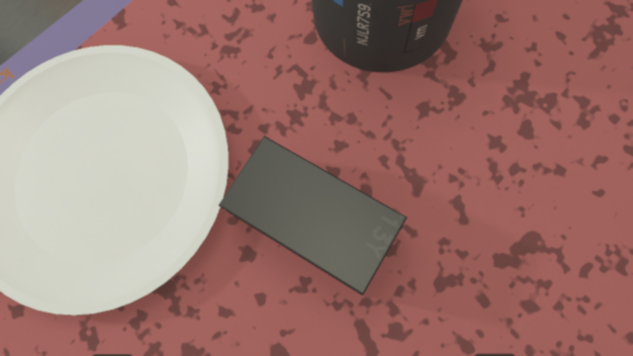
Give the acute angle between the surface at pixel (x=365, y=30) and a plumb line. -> 0°
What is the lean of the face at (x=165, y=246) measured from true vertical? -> 67°
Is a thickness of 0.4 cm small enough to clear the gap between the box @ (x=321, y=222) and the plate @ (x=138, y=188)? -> yes
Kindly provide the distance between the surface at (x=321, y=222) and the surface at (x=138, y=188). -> 9.9 cm
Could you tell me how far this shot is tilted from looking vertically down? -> 15°
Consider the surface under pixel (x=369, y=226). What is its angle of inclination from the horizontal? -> 0°
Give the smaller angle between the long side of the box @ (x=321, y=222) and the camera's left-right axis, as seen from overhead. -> 31°
